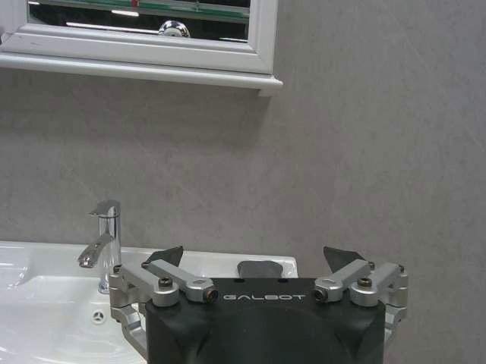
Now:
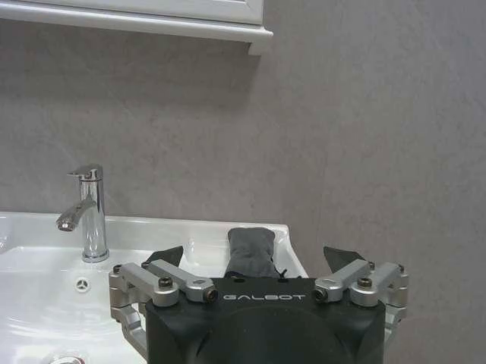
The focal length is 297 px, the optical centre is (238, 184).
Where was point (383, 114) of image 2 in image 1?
[387, 152]
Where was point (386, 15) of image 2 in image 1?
[390, 60]
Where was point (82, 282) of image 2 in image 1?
[98, 314]
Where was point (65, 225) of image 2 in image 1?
[86, 263]
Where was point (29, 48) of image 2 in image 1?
[55, 92]
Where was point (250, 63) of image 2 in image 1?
[260, 104]
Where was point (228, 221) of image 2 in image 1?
[238, 253]
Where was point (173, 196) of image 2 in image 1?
[185, 229]
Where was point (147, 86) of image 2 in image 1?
[163, 125]
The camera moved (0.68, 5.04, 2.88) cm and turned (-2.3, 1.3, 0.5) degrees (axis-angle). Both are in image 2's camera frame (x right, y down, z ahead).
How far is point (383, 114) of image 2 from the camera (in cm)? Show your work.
Same point in image 1: (387, 152)
Lens distortion: small
With the camera's turn undone = (387, 152) rotated by (2.3, -1.3, -0.5) degrees = (379, 139)
Disparity in y = 139 - 114 = 25 px
Pixels from centre = 139 - 184 = -45 px
Depth = (focal length * move down - pixels from centre * move ahead) / disparity = (297 * 5.04 - (-45) * 2.88) / 25 = (1496.88 - (-129.6)) / 25 = 1626.48 / 25 = 65.1 cm
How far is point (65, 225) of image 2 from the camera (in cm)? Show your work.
Same point in image 1: (86, 263)
Lens distortion: small
With the camera's turn undone = (86, 263) rotated by (2.3, -1.3, -0.5) degrees = (80, 253)
Disparity in y = 253 - 225 = 28 px
Pixels from centre = 253 - 184 = 69 px
Depth = (focal length * move down - pixels from centre * move ahead) / disparity = (297 * 5.04 - 69 * 2.88) / 28 = (1496.88 - 198.72) / 28 = 1298.16 / 28 = 46.4 cm
